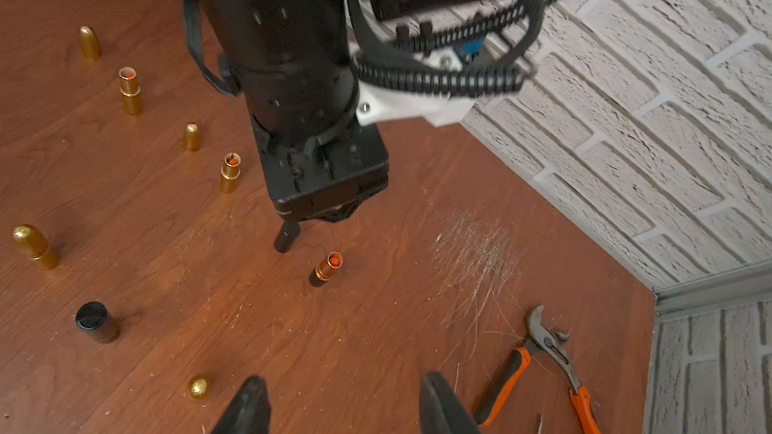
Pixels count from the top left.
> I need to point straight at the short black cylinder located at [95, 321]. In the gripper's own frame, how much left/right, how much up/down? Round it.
19 centimetres to the left, then 13 centimetres down.
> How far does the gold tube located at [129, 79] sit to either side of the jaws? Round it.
23 centimetres to the left.
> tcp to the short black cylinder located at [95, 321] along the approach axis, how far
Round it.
~14 centimetres.
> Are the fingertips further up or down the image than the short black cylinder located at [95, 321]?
Down.
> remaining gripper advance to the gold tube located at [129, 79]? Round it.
~34 centimetres.
